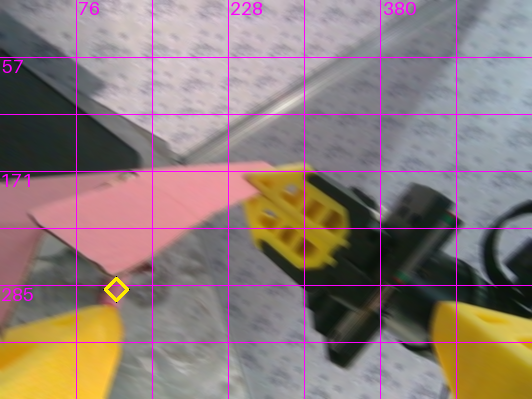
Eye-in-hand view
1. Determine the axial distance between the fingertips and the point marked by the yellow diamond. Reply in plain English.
Only counting the approach direction, the point marked by the yellow diamond is forward of the fingertip plane by 27 cm.
